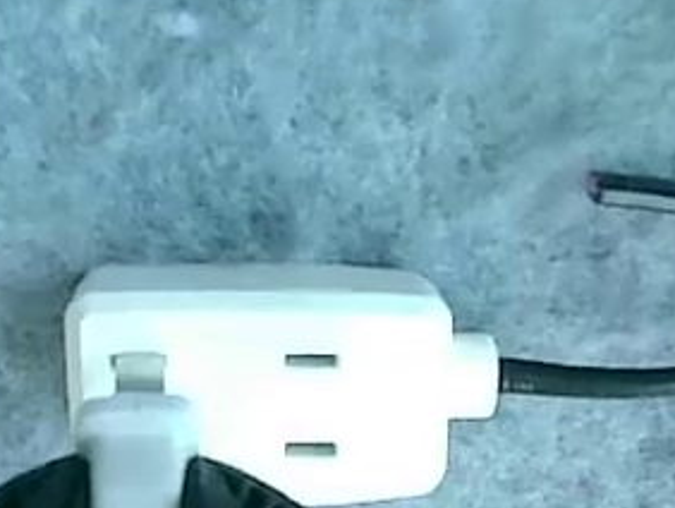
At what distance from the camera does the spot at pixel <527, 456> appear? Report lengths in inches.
5.6 in
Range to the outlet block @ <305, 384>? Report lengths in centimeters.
12.7 cm
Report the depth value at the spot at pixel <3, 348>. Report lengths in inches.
5.1 in
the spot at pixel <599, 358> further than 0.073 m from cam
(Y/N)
Y
